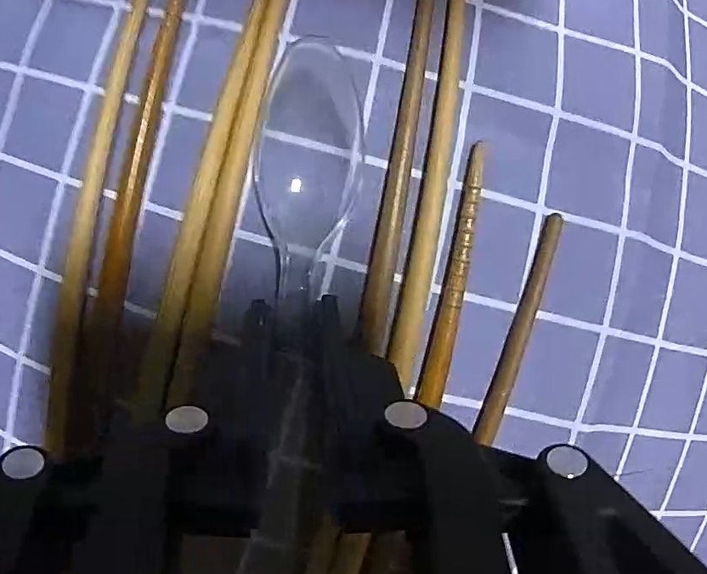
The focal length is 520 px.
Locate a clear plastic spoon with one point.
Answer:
(307, 133)

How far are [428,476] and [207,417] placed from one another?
0.04 m

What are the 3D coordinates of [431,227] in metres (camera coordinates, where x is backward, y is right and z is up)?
(-0.132, 0.020, 0.015)

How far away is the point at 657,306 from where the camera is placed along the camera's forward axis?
13.9 cm

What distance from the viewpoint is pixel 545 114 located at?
0.13m

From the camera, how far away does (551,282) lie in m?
0.14

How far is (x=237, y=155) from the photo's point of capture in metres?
0.13

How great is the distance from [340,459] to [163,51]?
0.12 metres

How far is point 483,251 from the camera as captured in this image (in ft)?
0.44

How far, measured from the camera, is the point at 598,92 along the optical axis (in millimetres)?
134

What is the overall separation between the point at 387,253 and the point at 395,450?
6.1 centimetres

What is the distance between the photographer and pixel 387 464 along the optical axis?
81mm

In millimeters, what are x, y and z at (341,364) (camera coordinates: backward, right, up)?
(-102, -2, -15)

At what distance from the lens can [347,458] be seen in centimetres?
8.1

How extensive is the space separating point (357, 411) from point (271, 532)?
0.07 meters
